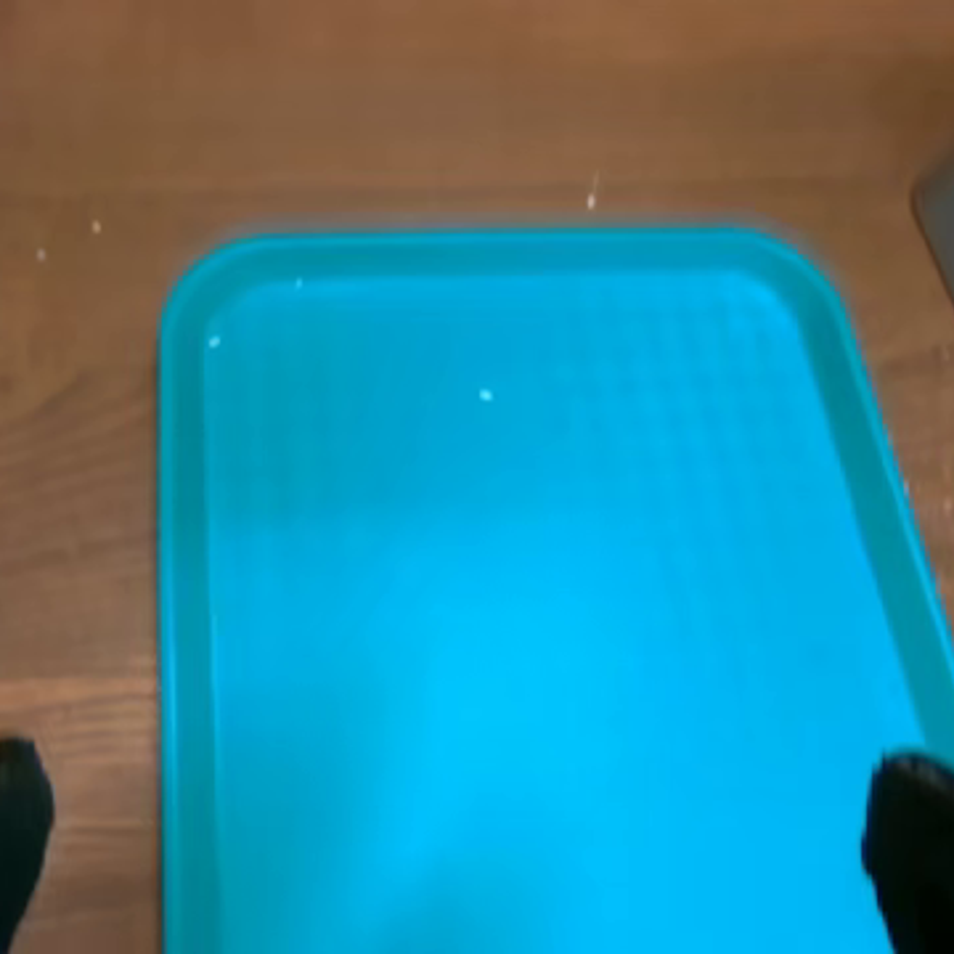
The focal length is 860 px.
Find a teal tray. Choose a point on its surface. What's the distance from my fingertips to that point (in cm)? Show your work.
Where the fingertips would meet: at (454, 782), depth ≈ 9.5 cm
Teal tray: at (555, 645), depth ≈ 33.0 cm
Forward = object depth - fingertip depth = 33.0 - 9.5 = 23.5 cm
Right of the fingertips ≈ 3.6 cm
Down from the fingertips ≈ 3.0 cm
Straight-line distance = √(forward² + right² + down²) = √(23.5² + 3.6² + 3.0²) = 24.0 cm
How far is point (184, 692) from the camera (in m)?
0.294
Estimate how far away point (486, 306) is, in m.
0.382
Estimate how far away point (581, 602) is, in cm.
33.9
